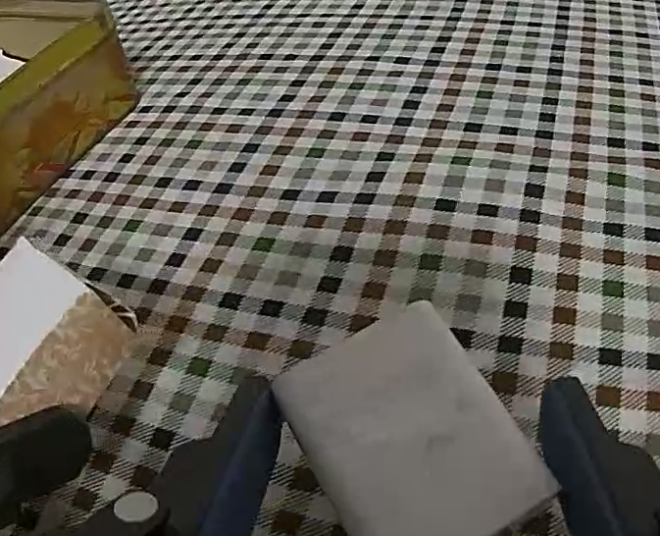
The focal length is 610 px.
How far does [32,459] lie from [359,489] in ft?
0.21

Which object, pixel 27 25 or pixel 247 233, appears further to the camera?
pixel 27 25

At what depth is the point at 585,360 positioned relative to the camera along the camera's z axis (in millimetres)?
138

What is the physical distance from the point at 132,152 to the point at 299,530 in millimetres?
160

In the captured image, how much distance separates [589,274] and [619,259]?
0.42 inches

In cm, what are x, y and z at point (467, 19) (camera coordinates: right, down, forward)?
(6.3, -11.7, 26.2)

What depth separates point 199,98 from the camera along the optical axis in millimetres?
246

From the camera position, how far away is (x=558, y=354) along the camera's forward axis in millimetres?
142

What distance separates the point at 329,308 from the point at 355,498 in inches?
2.97

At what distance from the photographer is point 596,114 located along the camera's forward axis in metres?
0.20

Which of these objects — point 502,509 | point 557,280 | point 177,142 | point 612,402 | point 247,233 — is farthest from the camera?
point 177,142

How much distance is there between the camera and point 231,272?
0.592 ft

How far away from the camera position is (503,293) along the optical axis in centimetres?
15.7

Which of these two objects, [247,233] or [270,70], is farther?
[270,70]

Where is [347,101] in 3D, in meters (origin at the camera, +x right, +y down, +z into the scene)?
(0.006, -0.064, 0.227)

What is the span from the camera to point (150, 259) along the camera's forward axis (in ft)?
0.62

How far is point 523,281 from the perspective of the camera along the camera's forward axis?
15.8cm

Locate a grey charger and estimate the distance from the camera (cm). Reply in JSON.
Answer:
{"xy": [416, 443], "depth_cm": 10.0}
